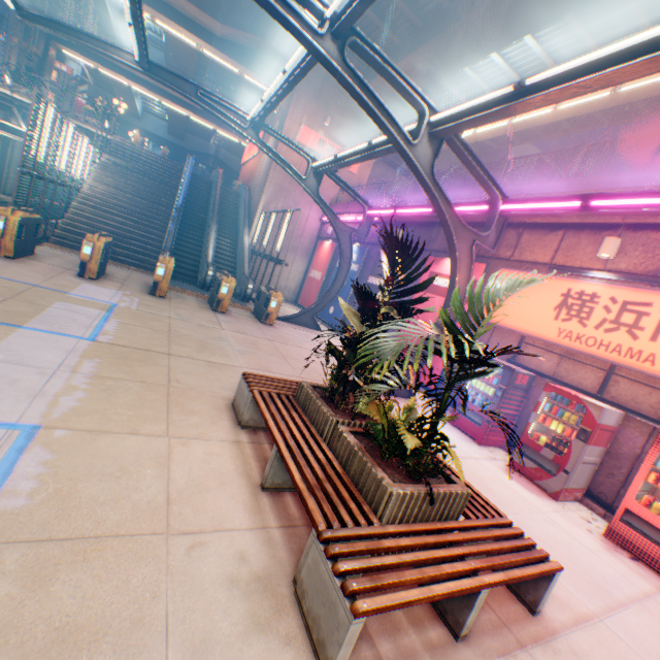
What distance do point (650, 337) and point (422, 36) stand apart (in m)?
16.7

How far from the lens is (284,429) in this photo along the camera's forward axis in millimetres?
4066

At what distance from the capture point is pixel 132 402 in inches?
181

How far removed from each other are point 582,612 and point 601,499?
13.0ft

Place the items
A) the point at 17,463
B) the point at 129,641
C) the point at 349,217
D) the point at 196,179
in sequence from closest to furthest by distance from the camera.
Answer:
1. the point at 129,641
2. the point at 17,463
3. the point at 349,217
4. the point at 196,179

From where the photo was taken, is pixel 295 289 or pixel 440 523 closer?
pixel 440 523

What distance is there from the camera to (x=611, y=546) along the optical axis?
215 inches

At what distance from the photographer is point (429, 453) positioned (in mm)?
3666

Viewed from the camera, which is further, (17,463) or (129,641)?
(17,463)

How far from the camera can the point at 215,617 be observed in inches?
93.4

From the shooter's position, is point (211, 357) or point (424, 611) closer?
point (424, 611)

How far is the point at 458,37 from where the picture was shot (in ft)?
45.9

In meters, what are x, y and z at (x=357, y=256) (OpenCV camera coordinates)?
(1.41, -3.79, 16.97)

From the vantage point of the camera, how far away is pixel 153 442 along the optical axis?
3.95 m

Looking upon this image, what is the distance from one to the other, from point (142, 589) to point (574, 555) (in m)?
5.65

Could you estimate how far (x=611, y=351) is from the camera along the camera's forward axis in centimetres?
686

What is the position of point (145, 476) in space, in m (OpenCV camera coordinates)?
(-1.90, 1.51, 3.40)

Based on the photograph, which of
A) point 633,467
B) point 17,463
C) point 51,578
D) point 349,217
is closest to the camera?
point 51,578

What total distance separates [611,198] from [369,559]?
838 cm

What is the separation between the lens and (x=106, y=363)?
5.43 m

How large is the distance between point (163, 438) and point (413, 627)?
3.27 metres

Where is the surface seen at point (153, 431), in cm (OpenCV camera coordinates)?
(-222, 128, 415)

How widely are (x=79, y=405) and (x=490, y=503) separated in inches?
207
